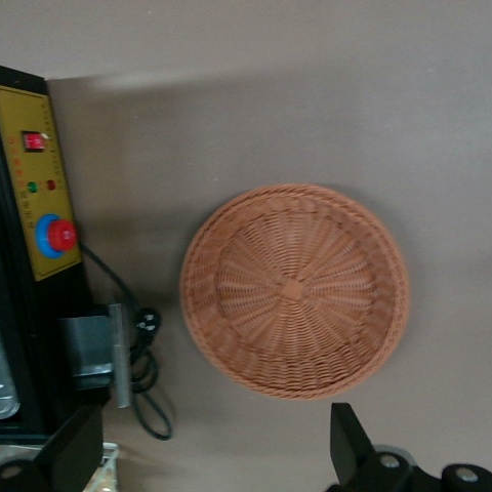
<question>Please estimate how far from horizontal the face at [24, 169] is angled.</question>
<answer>90°</answer>
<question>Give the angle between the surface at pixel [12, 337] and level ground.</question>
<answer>1°</answer>
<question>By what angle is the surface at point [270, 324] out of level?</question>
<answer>1°</answer>
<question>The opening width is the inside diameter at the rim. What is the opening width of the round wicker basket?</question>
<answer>27.1 cm</answer>
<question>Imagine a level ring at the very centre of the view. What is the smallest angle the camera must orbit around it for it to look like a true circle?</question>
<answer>17°</answer>
